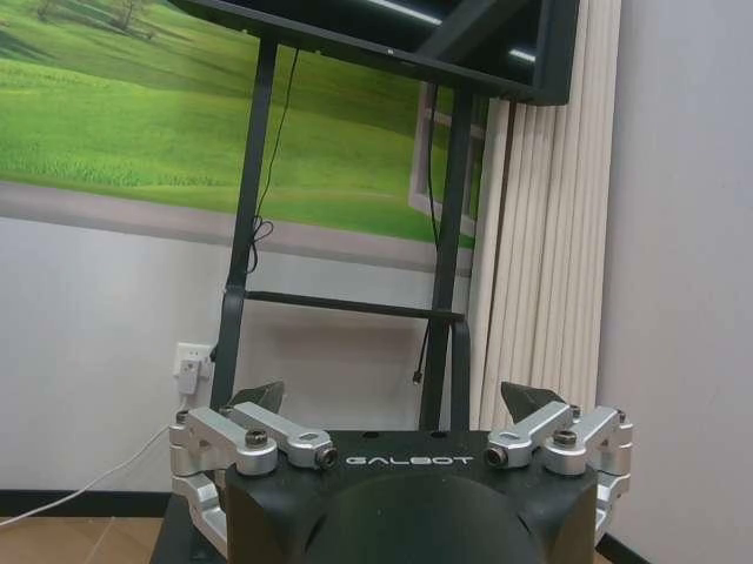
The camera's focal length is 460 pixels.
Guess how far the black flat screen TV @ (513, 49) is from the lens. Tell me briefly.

1.111 metres.

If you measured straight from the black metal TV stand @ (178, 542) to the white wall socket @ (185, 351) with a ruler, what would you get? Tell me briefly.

Approximately 0.432 metres.

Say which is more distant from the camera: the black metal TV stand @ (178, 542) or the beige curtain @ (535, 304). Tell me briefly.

Probably the beige curtain.

